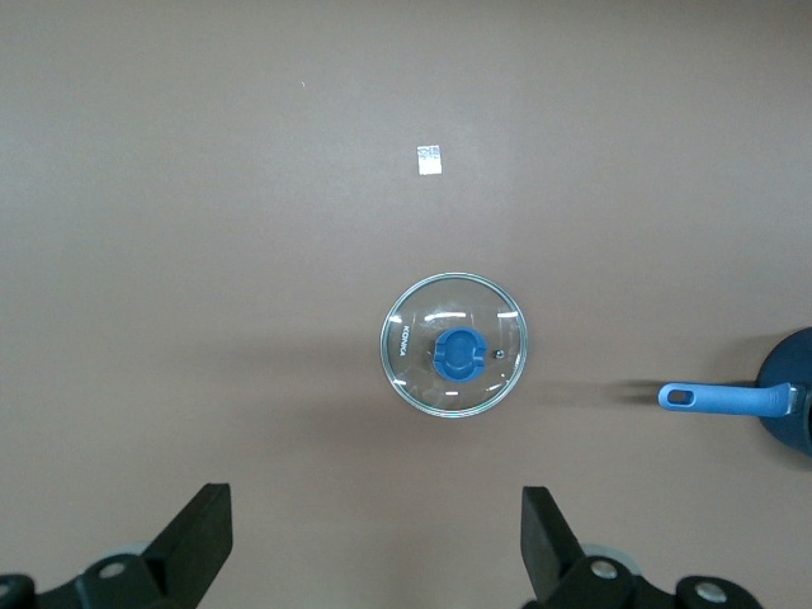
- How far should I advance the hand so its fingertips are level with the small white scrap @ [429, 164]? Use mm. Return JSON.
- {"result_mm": 403}
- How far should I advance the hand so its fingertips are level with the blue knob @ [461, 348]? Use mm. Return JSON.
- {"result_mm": 371}
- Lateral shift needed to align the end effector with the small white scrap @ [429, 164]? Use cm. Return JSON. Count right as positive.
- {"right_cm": 3.1}
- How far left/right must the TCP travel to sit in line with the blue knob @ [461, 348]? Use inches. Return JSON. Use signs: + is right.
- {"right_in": 2.6}
